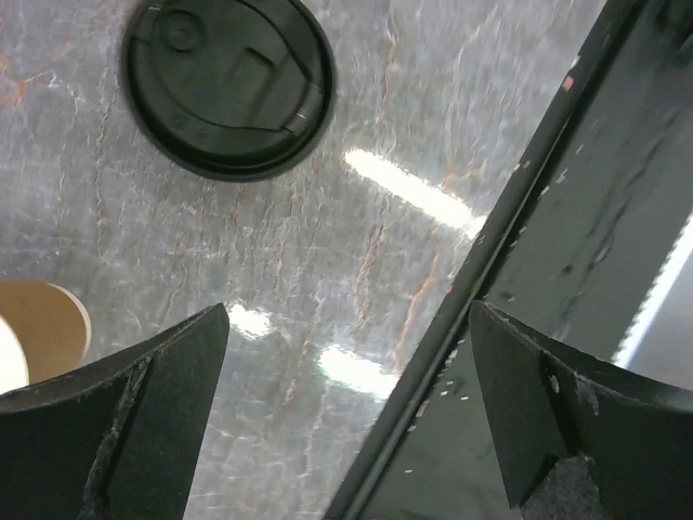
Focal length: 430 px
Should the TCP slide left or right to align with the black lid at (230,80)? Answer: left
Estimate the camera's range to the black lid at (230,80). Use centimetres. Answer: 16.7 cm
